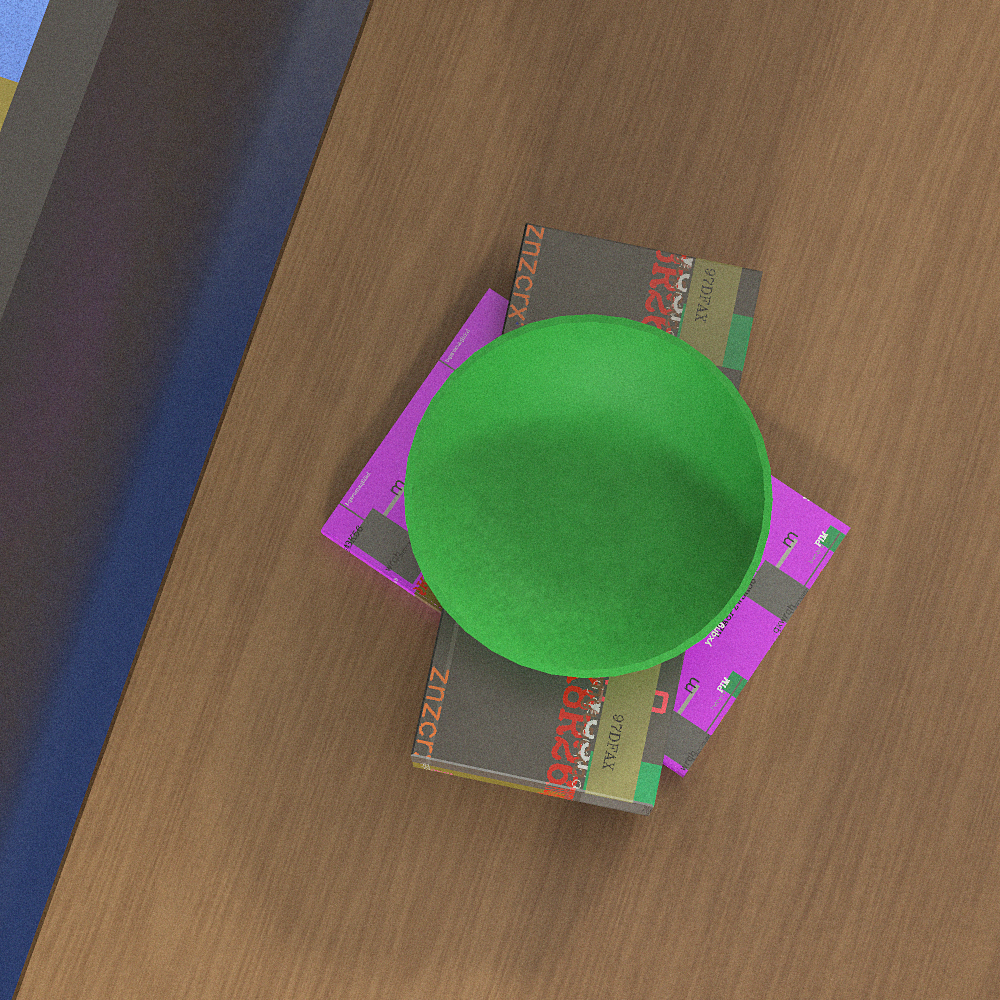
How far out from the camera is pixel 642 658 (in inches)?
50.44

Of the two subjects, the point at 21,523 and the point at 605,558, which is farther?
the point at 605,558

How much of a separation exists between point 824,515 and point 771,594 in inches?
1.52

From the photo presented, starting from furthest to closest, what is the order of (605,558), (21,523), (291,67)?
(291,67)
(605,558)
(21,523)

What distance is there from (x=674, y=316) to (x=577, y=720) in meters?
0.163

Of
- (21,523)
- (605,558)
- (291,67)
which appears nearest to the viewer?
(21,523)

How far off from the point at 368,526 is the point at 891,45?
295 mm

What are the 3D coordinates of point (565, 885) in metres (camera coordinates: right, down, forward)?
(0.026, 0.153, 1.361)

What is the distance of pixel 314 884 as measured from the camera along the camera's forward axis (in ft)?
4.465

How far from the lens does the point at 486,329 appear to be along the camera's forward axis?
4.556ft

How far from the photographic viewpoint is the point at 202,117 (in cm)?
124.1

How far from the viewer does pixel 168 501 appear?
4.811 ft

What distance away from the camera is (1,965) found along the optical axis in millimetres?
1434

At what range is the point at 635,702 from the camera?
4.309 ft

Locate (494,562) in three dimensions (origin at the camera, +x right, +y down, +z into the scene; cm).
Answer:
(-0.2, 2.4, 131.5)

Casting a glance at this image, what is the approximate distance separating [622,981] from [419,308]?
0.283m

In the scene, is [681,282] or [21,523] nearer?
[21,523]

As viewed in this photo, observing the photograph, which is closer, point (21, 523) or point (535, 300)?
point (21, 523)

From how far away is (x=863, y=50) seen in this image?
1.418 meters

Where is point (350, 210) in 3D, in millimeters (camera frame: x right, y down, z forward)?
(-61, -119, 1406)

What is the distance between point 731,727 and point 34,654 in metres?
0.287

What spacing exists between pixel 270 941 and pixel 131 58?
1.373ft

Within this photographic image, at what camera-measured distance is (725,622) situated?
136.9 cm
